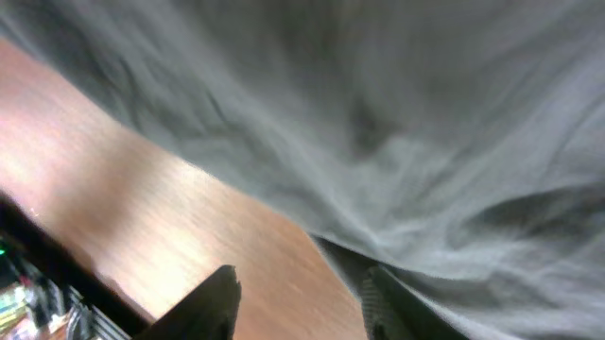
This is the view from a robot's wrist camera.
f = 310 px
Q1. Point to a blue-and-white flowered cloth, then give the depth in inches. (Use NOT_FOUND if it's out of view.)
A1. NOT_FOUND

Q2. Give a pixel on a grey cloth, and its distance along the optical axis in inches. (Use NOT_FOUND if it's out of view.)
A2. [379, 123], 5 inches

